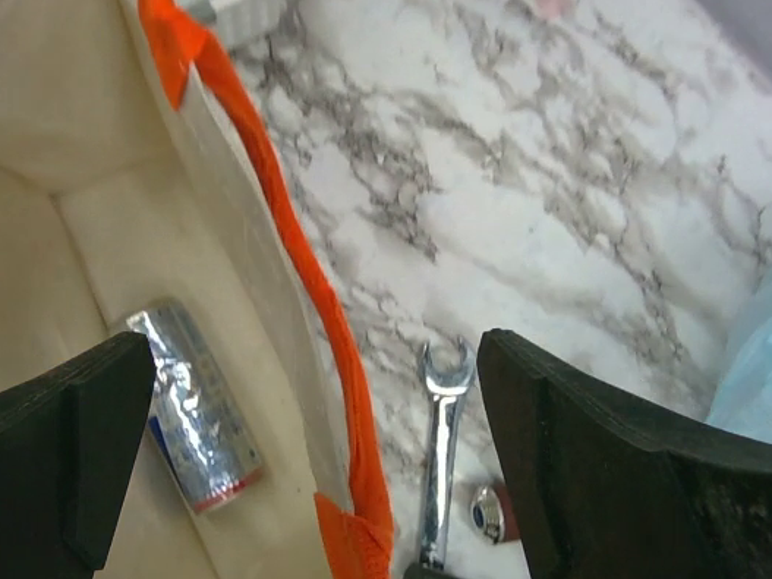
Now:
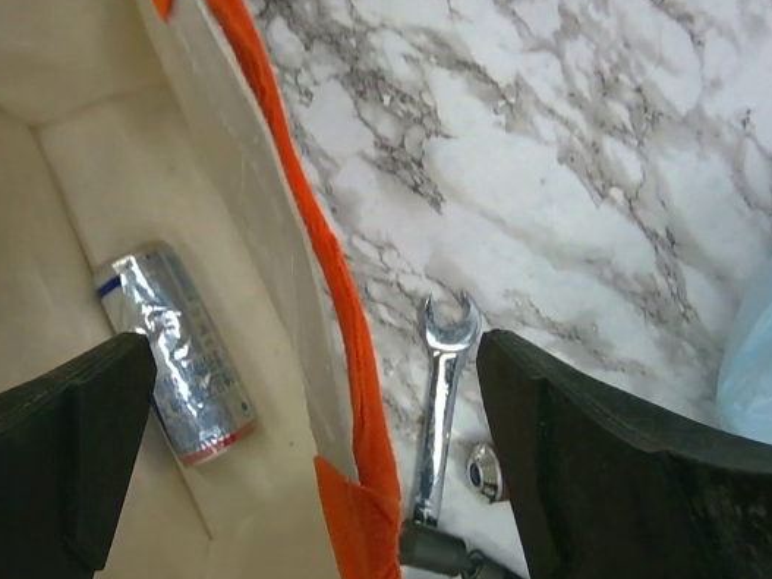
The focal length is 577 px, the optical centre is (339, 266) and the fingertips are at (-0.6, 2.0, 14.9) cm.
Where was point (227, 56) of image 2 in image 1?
[230, 141]
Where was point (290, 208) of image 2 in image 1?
[286, 268]
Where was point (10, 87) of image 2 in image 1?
[35, 161]
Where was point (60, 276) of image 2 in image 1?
[77, 332]
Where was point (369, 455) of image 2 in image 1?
[364, 488]
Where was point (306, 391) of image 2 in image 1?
[305, 432]
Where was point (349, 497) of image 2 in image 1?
[344, 528]
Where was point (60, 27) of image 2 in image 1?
[84, 110]
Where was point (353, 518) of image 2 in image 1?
[349, 547]
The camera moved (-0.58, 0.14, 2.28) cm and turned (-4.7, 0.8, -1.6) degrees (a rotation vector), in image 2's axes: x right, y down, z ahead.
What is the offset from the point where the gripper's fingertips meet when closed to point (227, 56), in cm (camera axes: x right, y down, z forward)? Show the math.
In image 1: (230, 141)
Lens distortion: small
Corrected for the turn = (230, 141) rotated by (4.7, -0.8, 1.6) degrees = (223, 87)
Parallax in y = 87 - 56 = 31 px
Pixels from centre = 87 - 266 = -179 px
Depth = (focal length · move down - pixels from centre · move ahead) / parallax = (577 · 0.14 - (-179) · 2.28) / 31 = (80.78 - (-408.12)) / 31 = 488.9 / 31 = 15.8 cm
Right of the camera = (x - centre x) · depth / focal length = (227 - 339) · 15.8 / 577 = -3.1 cm
Down from the camera = (y - centre y) · depth / focal length = (56 - 266) · 15.8 / 577 = -5.8 cm
From the fingertips = (right, down, depth) - fingertips = (-3.1, -5.8, 15.8) - (-0.6, 2.0, 14.9) = (-2.5, -7.8, 0.9) cm
Between the fingers? no
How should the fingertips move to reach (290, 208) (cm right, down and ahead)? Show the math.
In image 1: (286, 268)
Lens distortion: small, but there's too little parallax to triangulate reliably
Depth by eye ≈ 15.5 cm
Right of the camera = (x - centre x) · depth / focal length = (290 - 339) · 15.5 / 577 = -1.3 cm
Down from the camera = (y - centre y) · depth / focal length = (208 - 266) · 15.5 / 577 = -1.6 cm
From the fingertips = (right, down, depth) - fingertips = (-1.3, -1.6, 15.5) - (-0.6, 2.0, 14.9) = (-0.7, -3.6, 0.6) cm
Between the fingers? no
